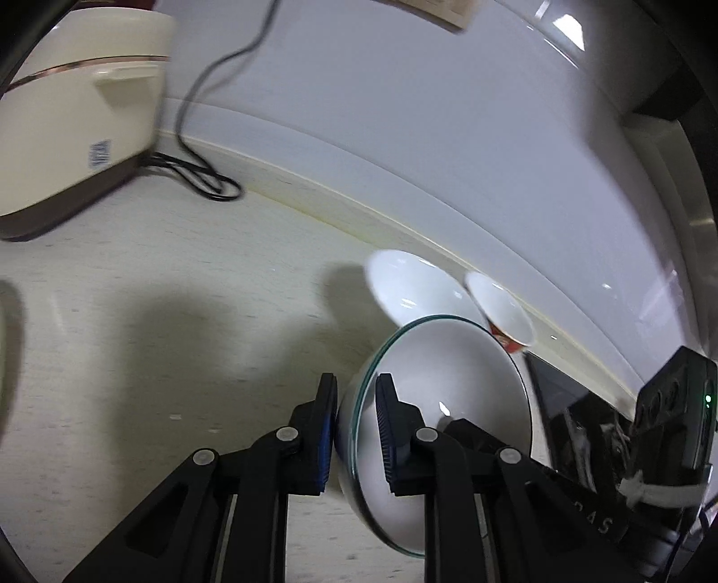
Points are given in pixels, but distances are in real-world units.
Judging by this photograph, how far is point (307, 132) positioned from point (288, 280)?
18.9cm

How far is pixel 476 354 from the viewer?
146 millimetres

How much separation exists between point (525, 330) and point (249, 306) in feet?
0.909

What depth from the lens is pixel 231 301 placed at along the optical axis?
189 mm

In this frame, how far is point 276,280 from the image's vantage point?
226 millimetres

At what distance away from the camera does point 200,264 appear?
0.198m

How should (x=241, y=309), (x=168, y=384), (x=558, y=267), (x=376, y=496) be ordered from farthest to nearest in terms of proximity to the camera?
(x=558, y=267) → (x=241, y=309) → (x=168, y=384) → (x=376, y=496)

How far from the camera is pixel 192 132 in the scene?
0.909 feet

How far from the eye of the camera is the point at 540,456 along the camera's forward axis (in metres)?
0.208

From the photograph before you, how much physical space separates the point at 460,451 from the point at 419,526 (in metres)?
0.073

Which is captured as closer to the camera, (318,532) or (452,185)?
(318,532)

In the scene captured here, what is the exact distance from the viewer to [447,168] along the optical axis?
0.282 meters

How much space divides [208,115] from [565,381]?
0.643 metres

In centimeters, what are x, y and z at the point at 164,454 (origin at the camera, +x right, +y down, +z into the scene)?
(-9.6, 7.4, 10.0)

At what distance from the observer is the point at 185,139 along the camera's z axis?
0.278 m

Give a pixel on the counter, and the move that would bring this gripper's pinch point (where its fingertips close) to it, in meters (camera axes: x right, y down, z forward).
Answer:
(179, 314), offset (-0.118, -0.029, 0.029)

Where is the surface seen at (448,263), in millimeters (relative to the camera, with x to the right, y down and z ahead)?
(120, -56, 342)

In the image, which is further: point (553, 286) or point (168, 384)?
point (553, 286)
